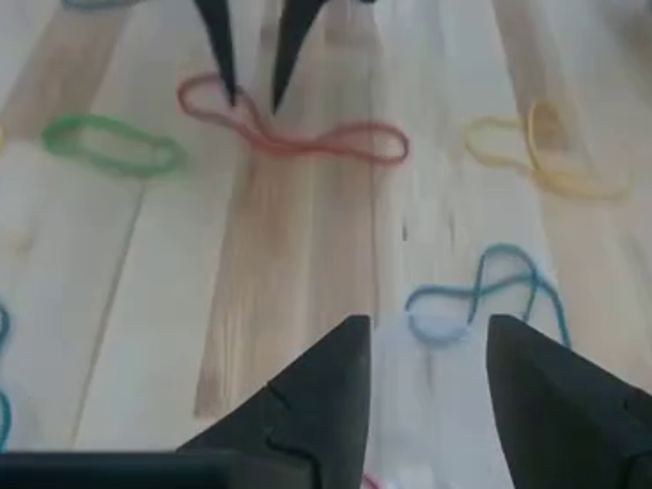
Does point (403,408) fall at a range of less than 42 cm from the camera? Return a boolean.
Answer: true
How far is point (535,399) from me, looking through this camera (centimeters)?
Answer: 8.0 cm
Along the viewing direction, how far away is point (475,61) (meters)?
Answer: 0.403 m
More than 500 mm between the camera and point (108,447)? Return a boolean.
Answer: false
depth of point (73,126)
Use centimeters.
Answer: 33.6 cm
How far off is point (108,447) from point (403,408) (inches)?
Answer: 4.8 in
